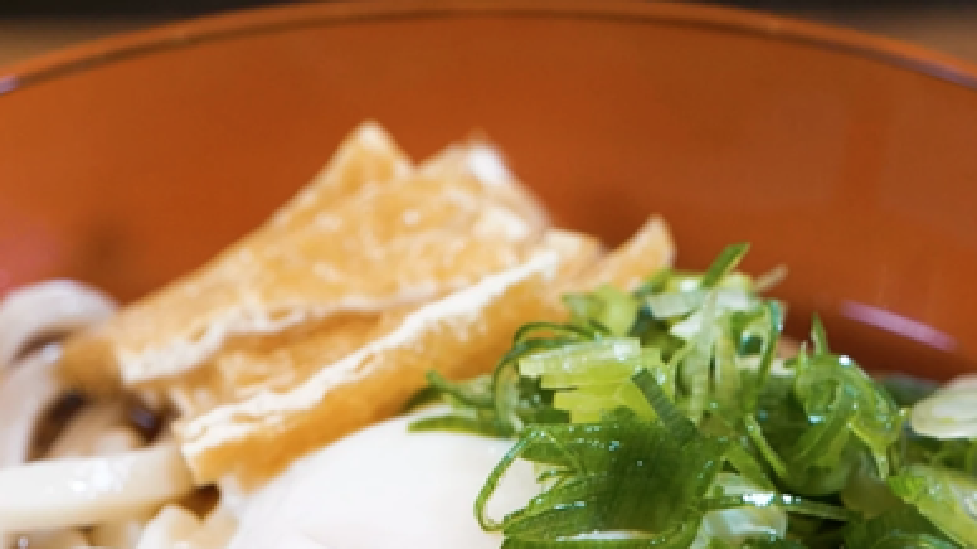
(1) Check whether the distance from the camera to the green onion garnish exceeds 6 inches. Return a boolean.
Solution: true
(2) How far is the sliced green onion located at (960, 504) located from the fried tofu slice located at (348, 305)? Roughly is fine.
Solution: 3 inches
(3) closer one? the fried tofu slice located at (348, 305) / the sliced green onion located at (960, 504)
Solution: the sliced green onion
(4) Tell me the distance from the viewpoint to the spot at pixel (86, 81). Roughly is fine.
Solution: 10 inches
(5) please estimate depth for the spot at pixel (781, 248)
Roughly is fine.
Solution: 10 inches
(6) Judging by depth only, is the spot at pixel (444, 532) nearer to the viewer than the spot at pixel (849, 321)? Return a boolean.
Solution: true
